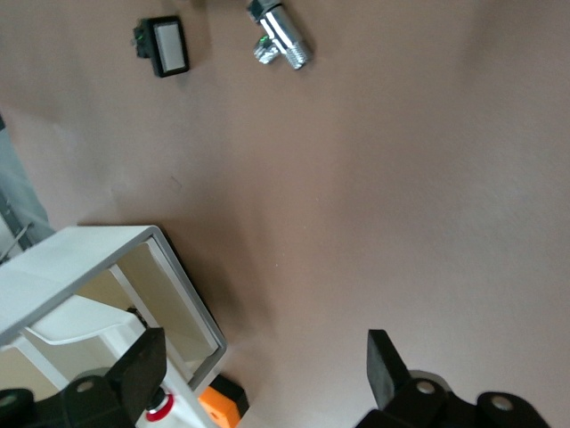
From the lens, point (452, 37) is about 215mm away.
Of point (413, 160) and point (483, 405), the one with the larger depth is point (413, 160).
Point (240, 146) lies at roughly 364mm from the camera.
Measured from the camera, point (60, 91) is 505mm away.
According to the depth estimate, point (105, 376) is 114mm from the camera.
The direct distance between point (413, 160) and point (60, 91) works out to 515mm.
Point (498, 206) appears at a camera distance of 252mm.
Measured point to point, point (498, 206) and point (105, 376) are 263mm apart.
